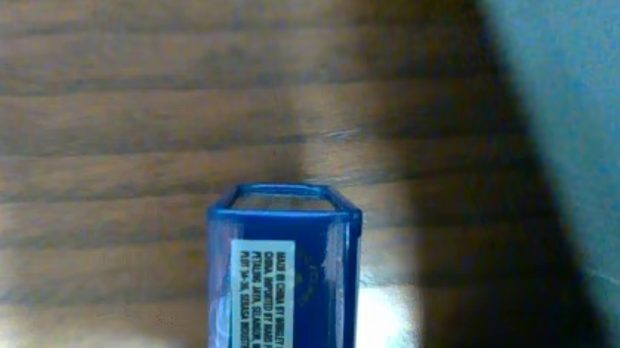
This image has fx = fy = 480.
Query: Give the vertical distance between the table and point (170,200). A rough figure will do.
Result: Its height is 0 mm.
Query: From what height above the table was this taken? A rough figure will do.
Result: It's 106 mm up.
